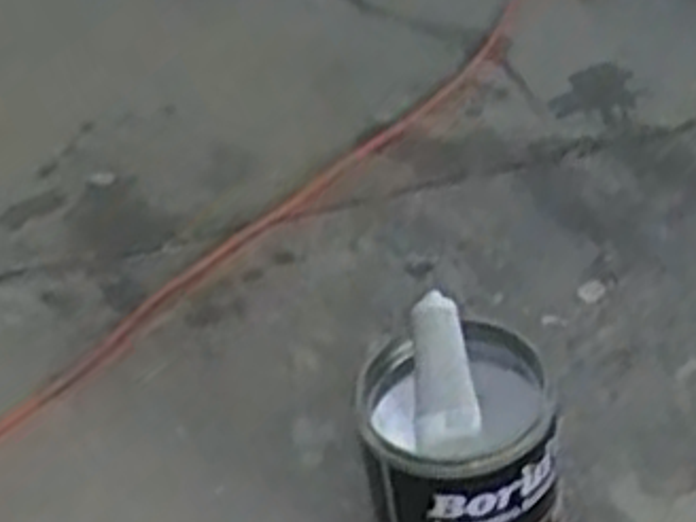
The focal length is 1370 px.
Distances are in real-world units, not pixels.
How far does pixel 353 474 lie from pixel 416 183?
41.9cm

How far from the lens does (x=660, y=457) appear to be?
1.128 meters

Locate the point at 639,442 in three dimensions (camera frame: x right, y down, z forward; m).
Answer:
(0.248, 0.154, 1.143)

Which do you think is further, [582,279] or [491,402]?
[582,279]

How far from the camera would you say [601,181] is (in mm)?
1455

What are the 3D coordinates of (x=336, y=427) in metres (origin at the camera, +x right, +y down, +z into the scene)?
(-0.010, 0.146, 1.202)

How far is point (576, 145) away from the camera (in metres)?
1.522

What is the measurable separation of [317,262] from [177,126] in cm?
38.7

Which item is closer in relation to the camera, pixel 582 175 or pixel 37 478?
pixel 37 478

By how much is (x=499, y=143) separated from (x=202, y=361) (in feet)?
1.511

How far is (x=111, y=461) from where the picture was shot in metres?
1.211

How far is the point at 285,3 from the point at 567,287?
749 millimetres

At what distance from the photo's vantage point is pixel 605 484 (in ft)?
3.673

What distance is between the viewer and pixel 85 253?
4.885ft

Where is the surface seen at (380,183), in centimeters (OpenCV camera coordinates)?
(3.6, -8.4, 147.8)

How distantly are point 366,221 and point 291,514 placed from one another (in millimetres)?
379

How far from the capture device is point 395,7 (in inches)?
73.21

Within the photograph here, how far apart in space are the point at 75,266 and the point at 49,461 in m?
0.308

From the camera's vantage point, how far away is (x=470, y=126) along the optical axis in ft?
5.232

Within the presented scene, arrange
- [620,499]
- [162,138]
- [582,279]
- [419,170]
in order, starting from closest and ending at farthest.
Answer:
[620,499], [582,279], [419,170], [162,138]

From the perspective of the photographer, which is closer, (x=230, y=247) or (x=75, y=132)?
(x=230, y=247)

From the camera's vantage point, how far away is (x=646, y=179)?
1432mm

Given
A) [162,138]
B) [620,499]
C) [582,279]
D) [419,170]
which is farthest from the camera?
[162,138]
